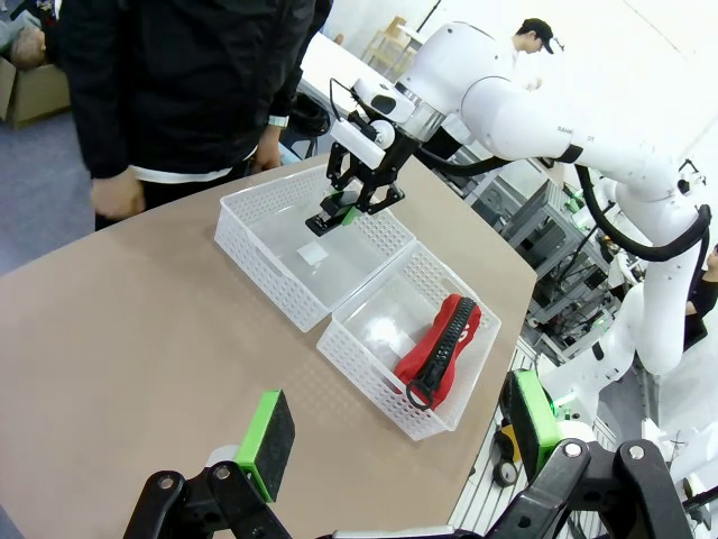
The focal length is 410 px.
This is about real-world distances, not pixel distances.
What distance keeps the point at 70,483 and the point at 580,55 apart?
152.72 inches

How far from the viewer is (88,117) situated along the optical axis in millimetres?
444

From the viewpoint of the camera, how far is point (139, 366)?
1.302 ft

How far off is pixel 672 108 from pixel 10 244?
4.456m

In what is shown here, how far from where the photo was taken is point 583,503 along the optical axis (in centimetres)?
8.2

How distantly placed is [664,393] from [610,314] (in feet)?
4.494

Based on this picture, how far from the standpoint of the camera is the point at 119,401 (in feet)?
1.183

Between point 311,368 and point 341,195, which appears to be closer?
point 311,368

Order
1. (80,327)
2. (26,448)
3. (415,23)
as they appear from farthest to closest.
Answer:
(415,23)
(80,327)
(26,448)

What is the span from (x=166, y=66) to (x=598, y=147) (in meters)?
0.593

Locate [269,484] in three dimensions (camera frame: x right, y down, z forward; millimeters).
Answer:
(-27, 63, 109)

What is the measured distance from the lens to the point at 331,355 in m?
0.535

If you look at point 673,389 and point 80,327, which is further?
point 673,389

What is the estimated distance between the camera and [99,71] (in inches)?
16.06

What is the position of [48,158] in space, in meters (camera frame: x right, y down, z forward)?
(-1.493, -0.562, 1.496)

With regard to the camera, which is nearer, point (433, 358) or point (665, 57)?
point (433, 358)

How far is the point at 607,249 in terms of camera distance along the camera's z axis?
6.893 feet

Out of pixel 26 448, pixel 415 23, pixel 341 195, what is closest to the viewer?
pixel 26 448

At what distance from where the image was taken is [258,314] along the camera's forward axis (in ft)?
1.736

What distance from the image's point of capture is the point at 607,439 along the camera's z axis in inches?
39.47

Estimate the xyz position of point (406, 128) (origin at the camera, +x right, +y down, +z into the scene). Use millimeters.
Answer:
(64, -198, 523)

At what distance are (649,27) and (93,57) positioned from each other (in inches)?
150.58

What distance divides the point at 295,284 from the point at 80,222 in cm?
145.6
